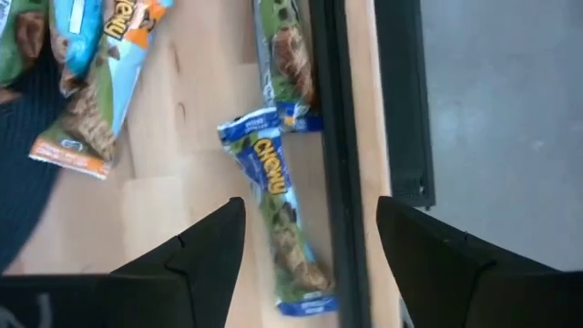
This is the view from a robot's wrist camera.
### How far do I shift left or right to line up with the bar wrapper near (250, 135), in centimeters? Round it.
Something like 3 centimeters left.

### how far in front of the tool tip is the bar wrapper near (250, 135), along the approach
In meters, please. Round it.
0.07 meters along the approach axis.

